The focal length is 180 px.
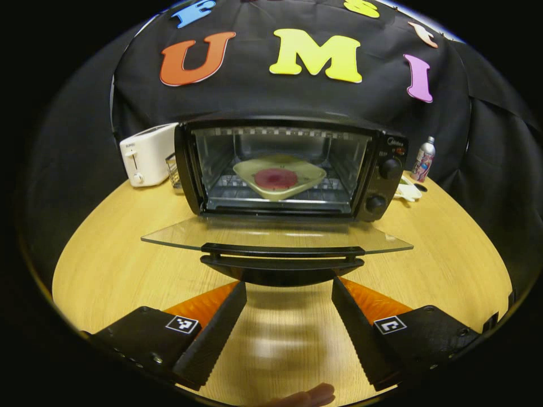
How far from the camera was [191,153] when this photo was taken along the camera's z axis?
0.746ft

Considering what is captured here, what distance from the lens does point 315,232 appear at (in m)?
0.28

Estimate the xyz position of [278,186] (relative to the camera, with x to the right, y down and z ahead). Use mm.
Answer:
(11, -31, 283)

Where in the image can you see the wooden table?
(119,254)

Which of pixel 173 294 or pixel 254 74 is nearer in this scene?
pixel 173 294

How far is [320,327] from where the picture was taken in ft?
0.50

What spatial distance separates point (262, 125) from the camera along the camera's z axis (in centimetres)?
19.6

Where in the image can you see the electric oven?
(288, 170)

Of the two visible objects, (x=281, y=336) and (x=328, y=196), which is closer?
(x=281, y=336)

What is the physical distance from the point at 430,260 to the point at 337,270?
0.784ft

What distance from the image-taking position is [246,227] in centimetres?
29.1

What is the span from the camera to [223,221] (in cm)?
30.4

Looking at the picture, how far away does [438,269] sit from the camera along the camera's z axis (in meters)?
0.18

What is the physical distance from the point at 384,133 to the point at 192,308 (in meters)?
0.28

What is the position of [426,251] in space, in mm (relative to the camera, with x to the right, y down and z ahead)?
(266, 96, 218)

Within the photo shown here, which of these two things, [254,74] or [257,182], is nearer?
[257,182]

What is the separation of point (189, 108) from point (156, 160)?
29.1cm

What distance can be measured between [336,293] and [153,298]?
22.9cm

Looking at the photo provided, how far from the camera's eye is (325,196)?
0.29 m
